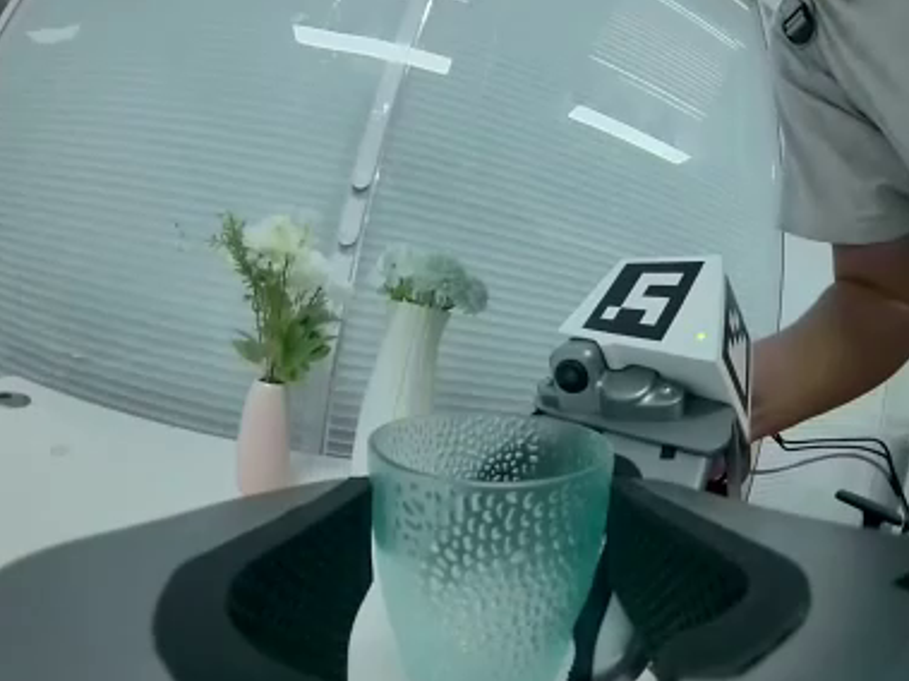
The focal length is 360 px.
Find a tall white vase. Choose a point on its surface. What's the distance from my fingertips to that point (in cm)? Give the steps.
Where the fingertips would meet: pixel (520, 479), depth: about 11.0 cm
Tall white vase: pixel (404, 377), depth: about 38.8 cm
Forward = object depth - fingertip depth = 38.8 - 11.0 = 27.8 cm
Right of the fingertips: about -10.9 cm
Down from the fingertips: about 1.8 cm
Distance = sqrt(forward^2 + right^2 + down^2) = sqrt(27.8^2 + (-10.9)^2 + 1.8^2) = 29.9 cm
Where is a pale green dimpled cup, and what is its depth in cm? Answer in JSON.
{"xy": [488, 504], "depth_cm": 7.0}
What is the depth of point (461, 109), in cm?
61.1
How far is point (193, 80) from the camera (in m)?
0.460
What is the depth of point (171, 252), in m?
0.463
